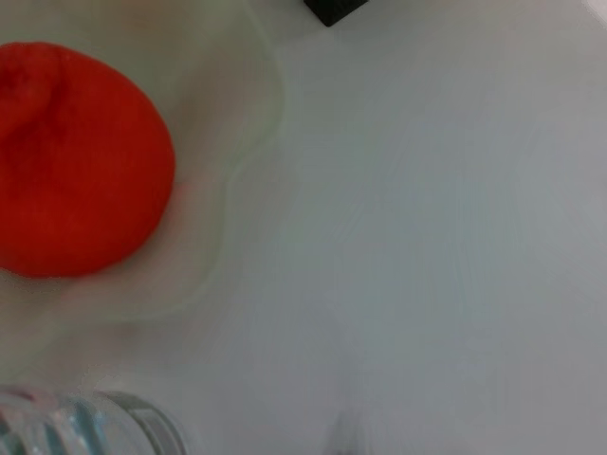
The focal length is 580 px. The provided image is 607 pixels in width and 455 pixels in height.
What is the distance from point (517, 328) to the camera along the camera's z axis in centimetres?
24.4

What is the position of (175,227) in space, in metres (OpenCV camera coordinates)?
(-0.052, -0.001, 0.247)

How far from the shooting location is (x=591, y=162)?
0.881ft

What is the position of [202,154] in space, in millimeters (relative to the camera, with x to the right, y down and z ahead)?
(-42, -34, 258)

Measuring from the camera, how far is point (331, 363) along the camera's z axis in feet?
0.771

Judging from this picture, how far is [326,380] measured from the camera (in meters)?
0.233

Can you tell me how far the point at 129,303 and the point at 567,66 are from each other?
0.233 meters

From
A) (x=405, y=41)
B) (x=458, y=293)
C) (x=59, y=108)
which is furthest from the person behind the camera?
(x=405, y=41)

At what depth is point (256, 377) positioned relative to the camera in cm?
23.2

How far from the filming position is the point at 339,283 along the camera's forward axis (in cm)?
24.5

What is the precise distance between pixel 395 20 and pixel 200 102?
0.105 metres

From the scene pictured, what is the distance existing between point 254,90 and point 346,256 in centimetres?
9.0

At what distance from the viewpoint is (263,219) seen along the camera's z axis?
0.826 feet

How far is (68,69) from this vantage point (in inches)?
8.26

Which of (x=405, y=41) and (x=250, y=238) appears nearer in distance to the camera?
(x=250, y=238)

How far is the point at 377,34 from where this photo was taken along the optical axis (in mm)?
283

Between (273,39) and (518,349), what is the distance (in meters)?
0.179

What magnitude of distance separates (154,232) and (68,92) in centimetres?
6.6

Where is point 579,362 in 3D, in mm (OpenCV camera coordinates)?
(117, 55, 241)

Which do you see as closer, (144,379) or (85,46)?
(144,379)

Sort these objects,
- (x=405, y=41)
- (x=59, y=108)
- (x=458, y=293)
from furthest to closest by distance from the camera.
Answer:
(x=405, y=41), (x=458, y=293), (x=59, y=108)

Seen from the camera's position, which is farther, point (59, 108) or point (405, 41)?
point (405, 41)

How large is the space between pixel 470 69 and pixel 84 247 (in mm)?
194
